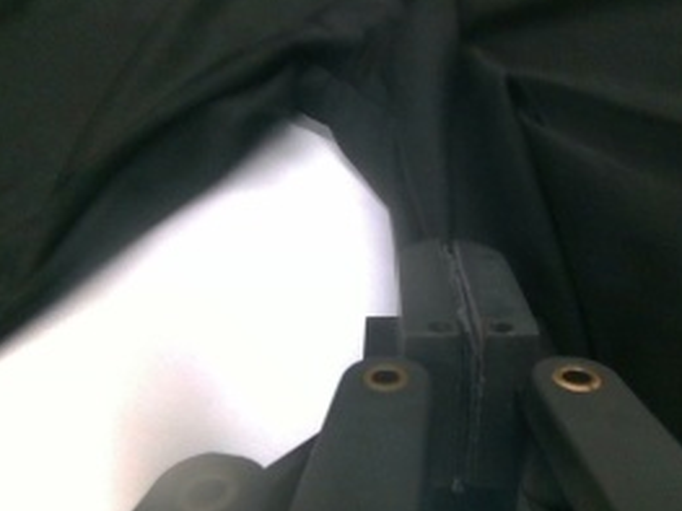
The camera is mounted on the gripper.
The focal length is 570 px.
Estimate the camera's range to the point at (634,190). 13.5 centimeters
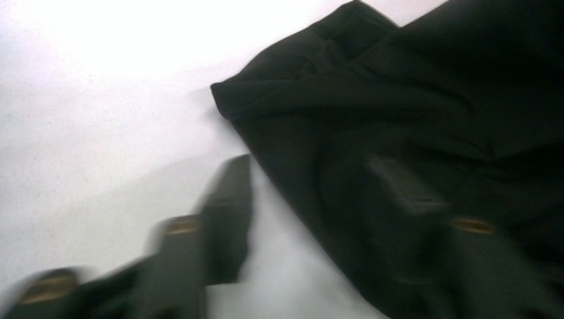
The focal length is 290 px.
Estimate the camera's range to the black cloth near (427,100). 14.9 centimeters
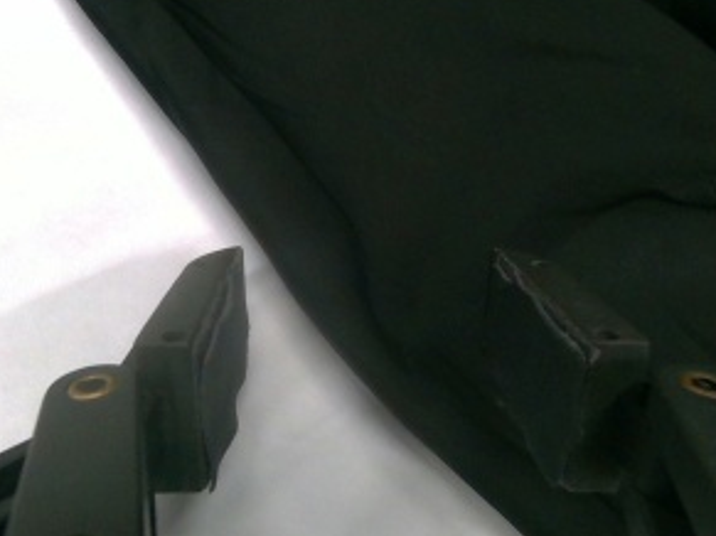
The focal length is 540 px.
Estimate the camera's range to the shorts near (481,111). 15.3 centimeters
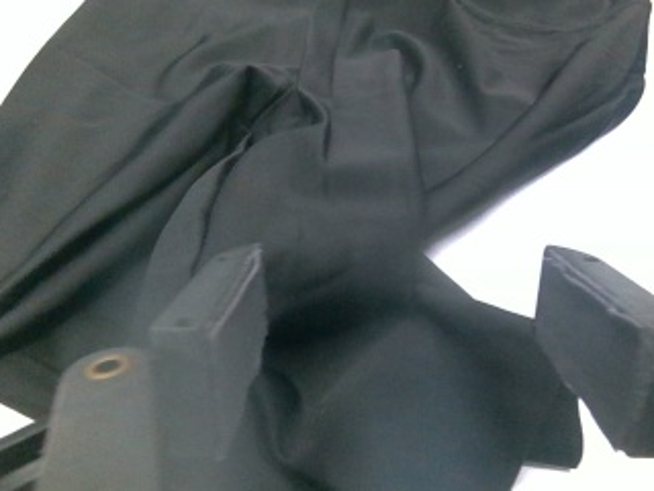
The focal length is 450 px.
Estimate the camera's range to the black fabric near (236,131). 20.2 centimeters
